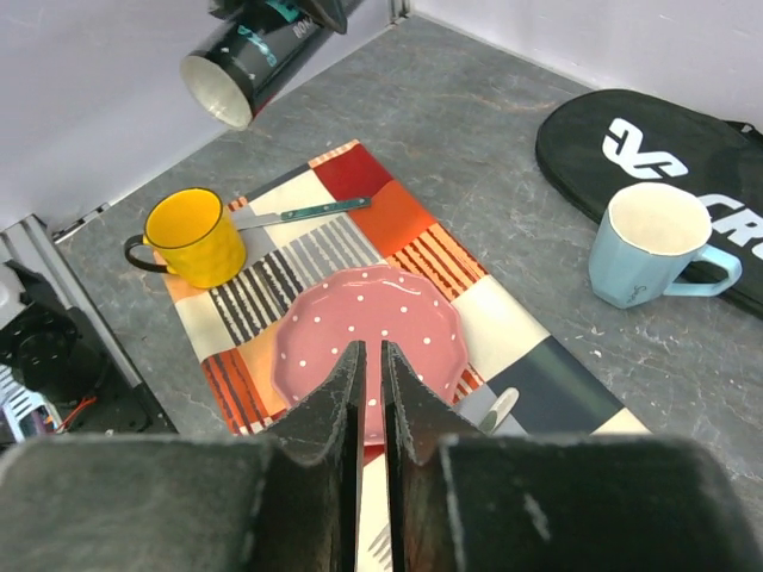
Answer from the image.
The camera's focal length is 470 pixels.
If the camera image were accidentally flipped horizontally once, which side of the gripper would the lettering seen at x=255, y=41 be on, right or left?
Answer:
right
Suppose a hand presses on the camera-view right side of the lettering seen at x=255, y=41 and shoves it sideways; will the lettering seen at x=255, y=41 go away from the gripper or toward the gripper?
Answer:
away from the gripper
